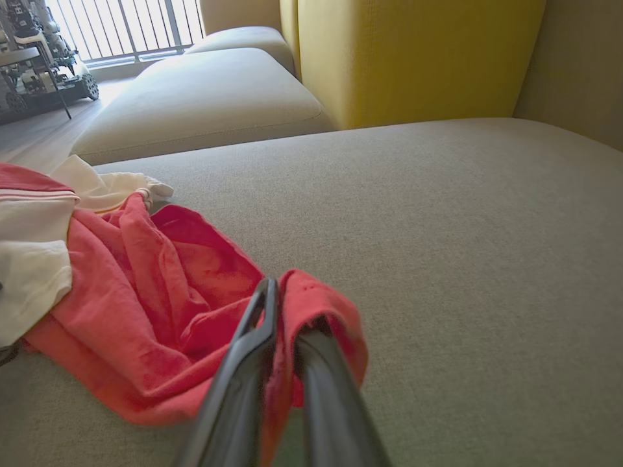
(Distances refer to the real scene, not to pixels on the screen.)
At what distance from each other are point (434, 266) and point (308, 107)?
508 mm

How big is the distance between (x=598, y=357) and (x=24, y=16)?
3016mm

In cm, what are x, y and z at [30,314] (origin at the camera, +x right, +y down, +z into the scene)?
(-14.8, 4.3, 15.4)

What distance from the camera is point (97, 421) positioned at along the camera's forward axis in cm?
14.7

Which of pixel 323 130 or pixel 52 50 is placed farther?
pixel 52 50

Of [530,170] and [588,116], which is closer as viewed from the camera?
[530,170]

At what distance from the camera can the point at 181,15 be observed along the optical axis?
2829 mm

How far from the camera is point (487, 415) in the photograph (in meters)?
0.15

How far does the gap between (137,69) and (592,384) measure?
367.8 centimetres

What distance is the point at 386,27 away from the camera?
48.4 cm

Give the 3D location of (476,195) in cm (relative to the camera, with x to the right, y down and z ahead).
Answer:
(13.8, -3.2, 28.7)

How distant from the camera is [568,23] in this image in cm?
44.4

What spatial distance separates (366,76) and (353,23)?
0.270ft

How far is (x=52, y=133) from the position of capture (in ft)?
5.76

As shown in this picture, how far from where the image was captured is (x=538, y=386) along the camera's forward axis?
0.15 meters

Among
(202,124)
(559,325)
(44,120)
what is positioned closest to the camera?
(559,325)

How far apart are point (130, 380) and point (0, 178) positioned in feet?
0.63

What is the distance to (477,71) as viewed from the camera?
505 millimetres

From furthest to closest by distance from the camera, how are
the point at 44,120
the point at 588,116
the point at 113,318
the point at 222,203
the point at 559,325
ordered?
the point at 44,120 → the point at 588,116 → the point at 222,203 → the point at 559,325 → the point at 113,318

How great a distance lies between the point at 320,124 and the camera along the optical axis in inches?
24.86

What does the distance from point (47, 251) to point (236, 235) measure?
12.6 centimetres

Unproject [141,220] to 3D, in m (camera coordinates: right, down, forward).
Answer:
(-0.107, -0.008, 0.194)

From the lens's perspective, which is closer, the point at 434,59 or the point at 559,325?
the point at 559,325
